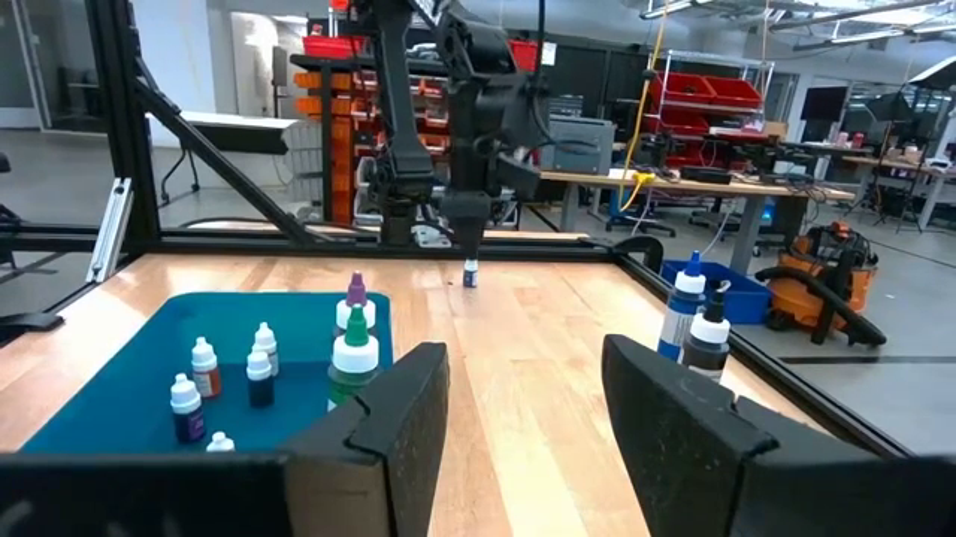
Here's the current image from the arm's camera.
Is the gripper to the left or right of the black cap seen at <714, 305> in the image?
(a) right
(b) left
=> b
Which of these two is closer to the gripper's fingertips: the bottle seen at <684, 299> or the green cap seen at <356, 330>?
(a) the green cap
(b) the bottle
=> a
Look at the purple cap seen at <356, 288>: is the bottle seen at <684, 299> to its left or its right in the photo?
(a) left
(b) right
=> b
